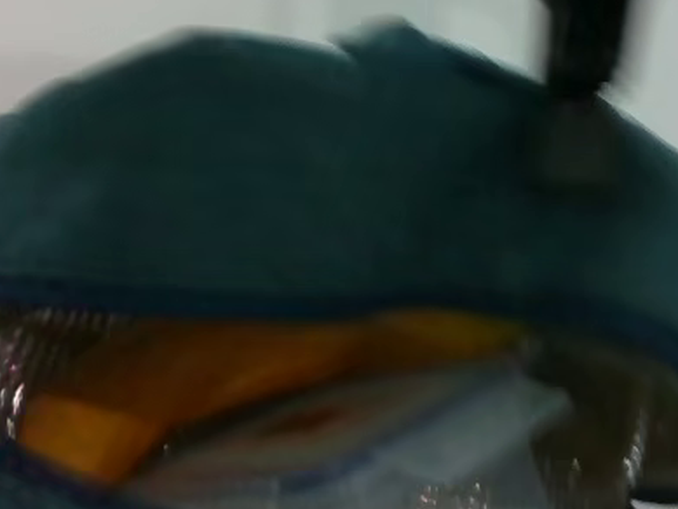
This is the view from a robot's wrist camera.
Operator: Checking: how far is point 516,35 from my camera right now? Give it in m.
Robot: 0.537 metres or so.
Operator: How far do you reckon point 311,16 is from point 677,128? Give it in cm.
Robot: Straight line: 22.3 centimetres.
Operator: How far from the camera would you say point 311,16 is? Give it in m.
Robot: Close to 0.482 metres.
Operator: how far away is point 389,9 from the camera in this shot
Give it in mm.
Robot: Its depth is about 501 millimetres.
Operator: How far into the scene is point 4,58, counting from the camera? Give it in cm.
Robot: That's 41.1 centimetres.
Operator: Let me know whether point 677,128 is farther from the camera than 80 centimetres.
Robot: No
